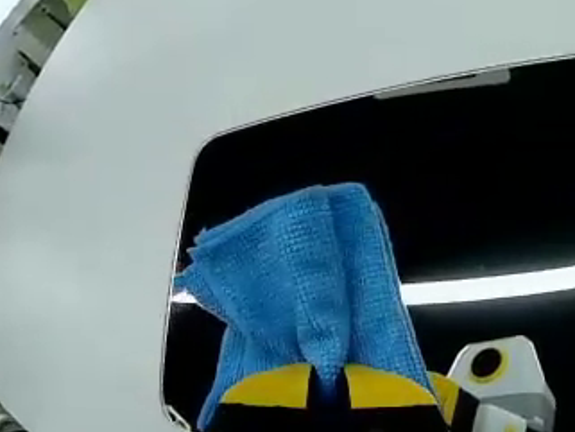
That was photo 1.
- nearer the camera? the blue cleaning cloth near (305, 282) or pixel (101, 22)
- the blue cleaning cloth near (305, 282)
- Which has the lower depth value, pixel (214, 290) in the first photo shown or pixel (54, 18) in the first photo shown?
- pixel (214, 290) in the first photo shown
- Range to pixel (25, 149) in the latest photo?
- approximately 447mm
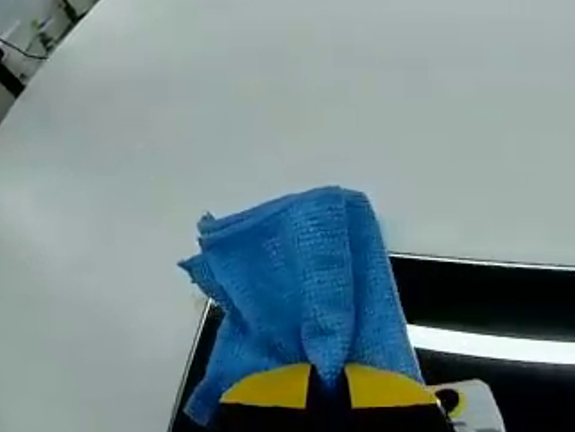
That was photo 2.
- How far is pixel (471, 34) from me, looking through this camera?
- approximately 194mm
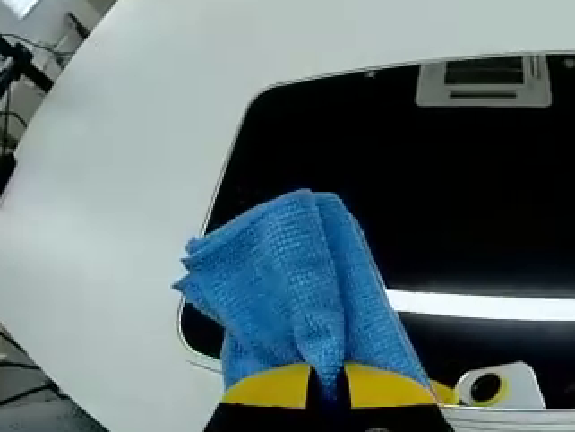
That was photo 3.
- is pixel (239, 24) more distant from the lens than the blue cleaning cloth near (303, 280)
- yes
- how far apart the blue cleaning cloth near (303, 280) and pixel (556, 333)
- approximately 90mm
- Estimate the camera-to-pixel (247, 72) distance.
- approximately 257mm
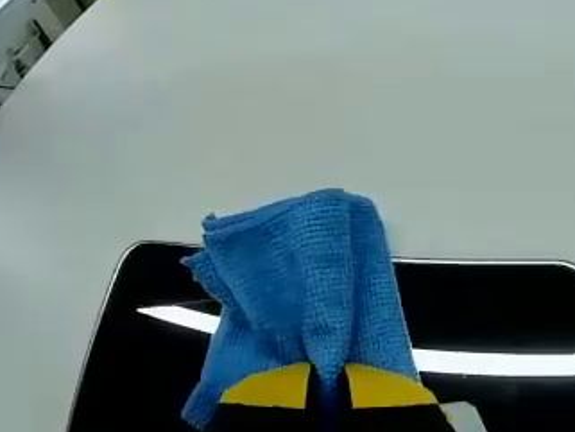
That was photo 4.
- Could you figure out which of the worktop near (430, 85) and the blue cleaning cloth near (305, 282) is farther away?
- the worktop
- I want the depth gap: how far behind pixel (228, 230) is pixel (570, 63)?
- approximately 38mm
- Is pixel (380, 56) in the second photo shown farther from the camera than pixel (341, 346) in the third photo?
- yes
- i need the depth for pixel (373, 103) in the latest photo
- approximately 204mm
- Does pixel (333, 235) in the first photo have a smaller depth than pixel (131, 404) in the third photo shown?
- yes
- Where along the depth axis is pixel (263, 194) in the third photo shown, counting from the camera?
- approximately 191mm
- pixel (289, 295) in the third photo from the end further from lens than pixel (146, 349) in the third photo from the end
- no
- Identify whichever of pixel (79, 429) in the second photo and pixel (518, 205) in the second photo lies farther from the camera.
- pixel (79, 429) in the second photo
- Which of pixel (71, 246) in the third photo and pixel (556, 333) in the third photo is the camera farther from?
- pixel (71, 246) in the third photo
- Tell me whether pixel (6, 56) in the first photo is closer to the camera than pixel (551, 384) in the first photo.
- no
